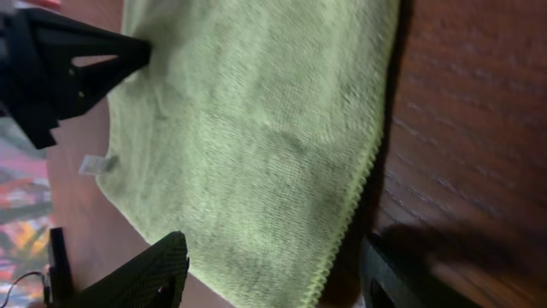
[request] Compute the displacement from the fingertips to the duller green cloth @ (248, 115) in the end-effector frame. [centimetres] Positive means left and up and forward.
[reply] (1.2, 2.9, 6.9)
[request] whats the distance to the small white tag from the gripper fingers
[centimetres]
[reply] 29.2
